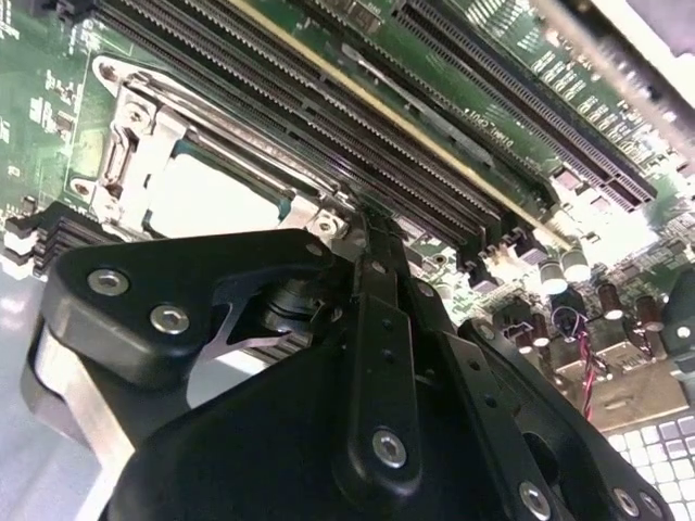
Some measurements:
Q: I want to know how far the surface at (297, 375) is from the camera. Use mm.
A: 76 mm
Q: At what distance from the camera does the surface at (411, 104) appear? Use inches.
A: 4.7 in
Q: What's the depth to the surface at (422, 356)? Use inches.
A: 4.0 in
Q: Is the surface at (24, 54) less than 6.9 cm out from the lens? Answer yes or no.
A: no
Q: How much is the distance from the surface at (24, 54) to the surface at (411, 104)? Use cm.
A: 11.8 cm
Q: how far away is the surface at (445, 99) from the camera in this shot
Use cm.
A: 11.8 cm
